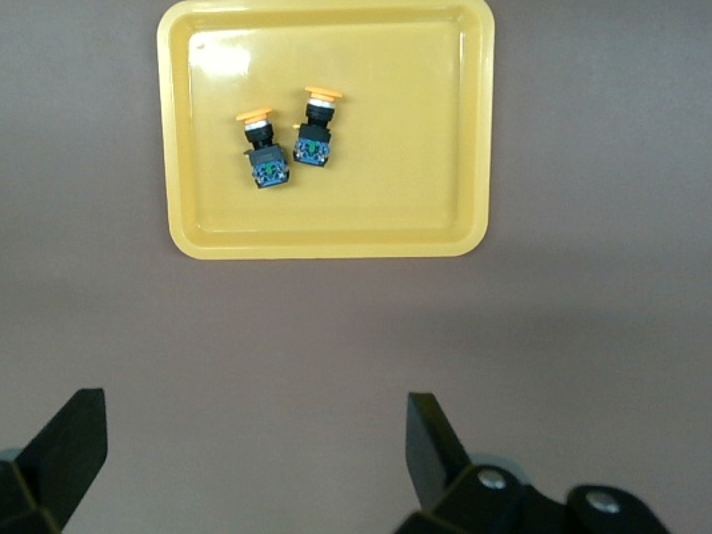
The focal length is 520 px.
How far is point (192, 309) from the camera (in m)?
0.594
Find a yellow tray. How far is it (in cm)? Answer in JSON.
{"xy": [324, 245], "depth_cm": 55.2}
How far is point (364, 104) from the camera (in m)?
0.545
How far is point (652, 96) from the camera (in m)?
0.527
